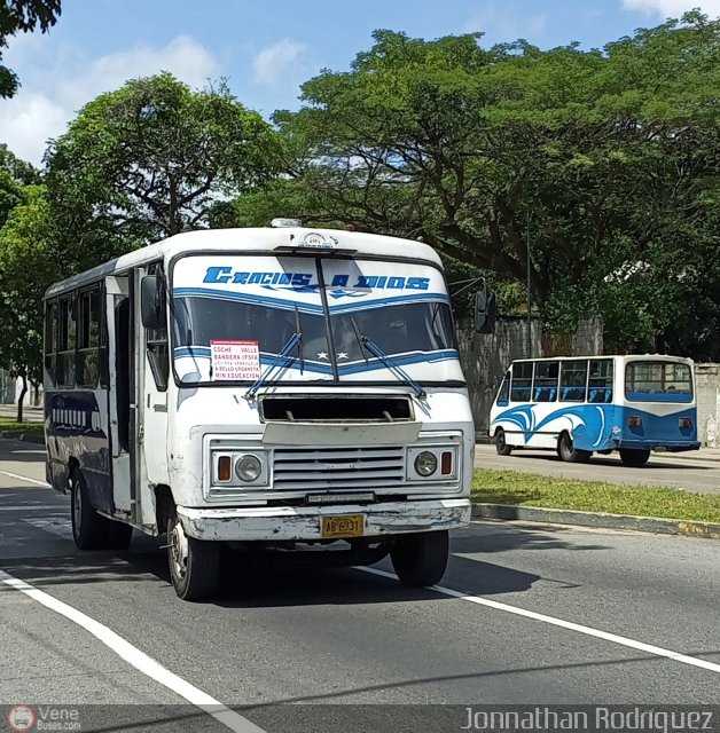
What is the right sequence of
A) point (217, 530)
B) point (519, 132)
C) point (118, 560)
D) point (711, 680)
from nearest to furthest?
point (711, 680) → point (217, 530) → point (118, 560) → point (519, 132)

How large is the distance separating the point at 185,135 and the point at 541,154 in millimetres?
11547

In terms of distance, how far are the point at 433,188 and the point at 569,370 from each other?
32.3ft

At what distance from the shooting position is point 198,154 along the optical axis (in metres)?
38.6

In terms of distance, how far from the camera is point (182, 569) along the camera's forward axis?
371 inches

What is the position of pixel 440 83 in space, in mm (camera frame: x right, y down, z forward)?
(2189, -7683, 33156)

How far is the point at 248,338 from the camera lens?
9.32m

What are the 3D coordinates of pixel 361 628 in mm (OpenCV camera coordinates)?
(12, 1787, 8352)

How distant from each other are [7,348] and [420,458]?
3694cm

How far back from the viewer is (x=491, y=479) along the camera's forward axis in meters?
20.2

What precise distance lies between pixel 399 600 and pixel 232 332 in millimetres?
2444

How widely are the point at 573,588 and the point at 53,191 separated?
31437 millimetres

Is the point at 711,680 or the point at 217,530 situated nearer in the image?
the point at 711,680

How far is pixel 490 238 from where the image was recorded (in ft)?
136

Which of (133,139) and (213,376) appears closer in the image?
(213,376)

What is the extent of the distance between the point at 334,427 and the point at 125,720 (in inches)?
132

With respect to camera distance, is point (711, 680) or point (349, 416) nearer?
point (711, 680)

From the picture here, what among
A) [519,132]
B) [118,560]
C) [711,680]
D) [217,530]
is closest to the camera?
[711,680]

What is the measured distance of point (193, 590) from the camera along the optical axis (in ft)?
30.3

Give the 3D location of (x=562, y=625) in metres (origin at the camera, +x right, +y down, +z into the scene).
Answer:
(1.40, 1.79, 8.46)

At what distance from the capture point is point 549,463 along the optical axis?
1128 inches

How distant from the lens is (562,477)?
22141 millimetres

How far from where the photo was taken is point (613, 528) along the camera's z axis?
1444 cm
